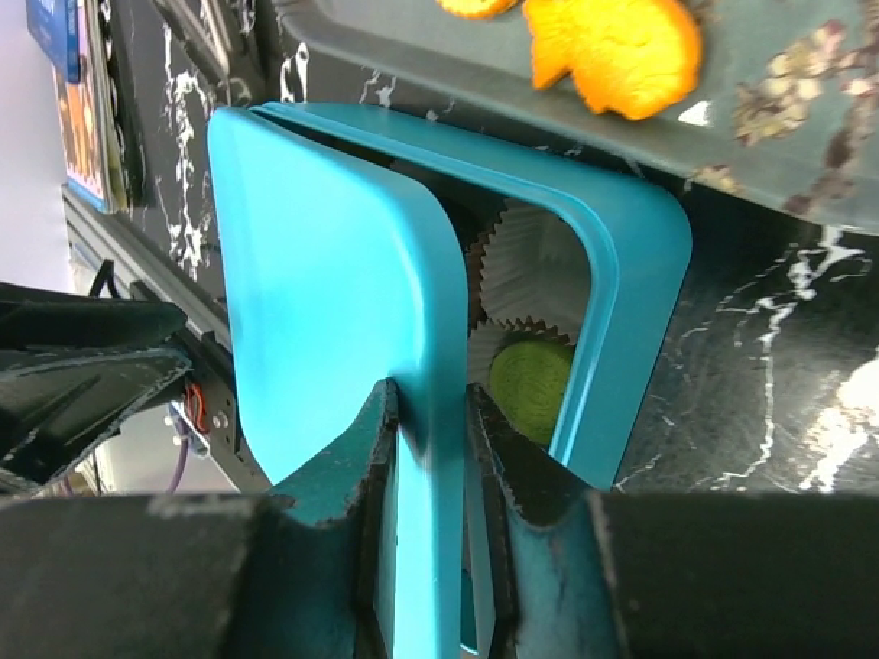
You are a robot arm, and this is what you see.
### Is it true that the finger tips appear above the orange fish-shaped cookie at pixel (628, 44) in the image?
no

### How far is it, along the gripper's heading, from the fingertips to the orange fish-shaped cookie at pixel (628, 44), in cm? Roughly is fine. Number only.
8

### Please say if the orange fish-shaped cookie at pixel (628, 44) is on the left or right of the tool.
right

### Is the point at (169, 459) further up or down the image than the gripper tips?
down

